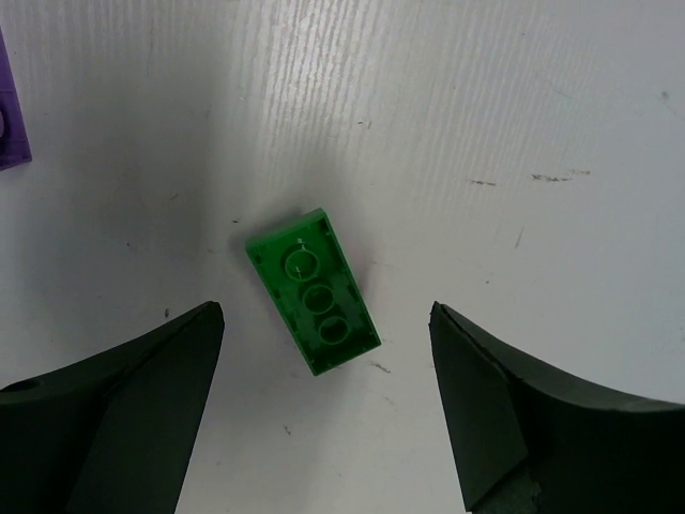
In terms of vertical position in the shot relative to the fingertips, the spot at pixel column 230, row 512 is further down.
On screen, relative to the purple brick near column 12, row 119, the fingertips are lower.
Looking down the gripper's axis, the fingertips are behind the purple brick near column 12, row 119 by 0.05 m.
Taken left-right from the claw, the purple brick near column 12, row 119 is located 0.11 m to the left.
